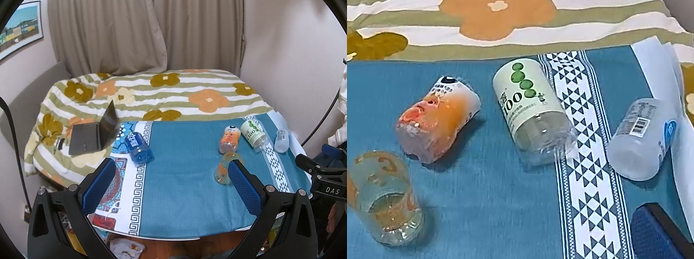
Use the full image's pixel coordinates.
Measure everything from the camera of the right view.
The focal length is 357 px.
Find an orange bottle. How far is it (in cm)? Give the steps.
Position in the image: (438, 122)
Endpoints: (419, 101), (456, 139)
Apparent span = sqrt((456 - 419)^2 + (139 - 101)^2) = 53 px
Actual span ≈ 5.4 cm
Depth = focal length * actual span / apparent span = 357 * 5.4 / 53 = 36.4 cm
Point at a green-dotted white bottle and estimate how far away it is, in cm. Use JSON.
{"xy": [531, 110], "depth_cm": 34.4}
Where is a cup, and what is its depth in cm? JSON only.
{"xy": [383, 197], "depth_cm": 27.4}
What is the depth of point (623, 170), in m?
0.344
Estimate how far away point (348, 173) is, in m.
0.273
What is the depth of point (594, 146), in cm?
38.1
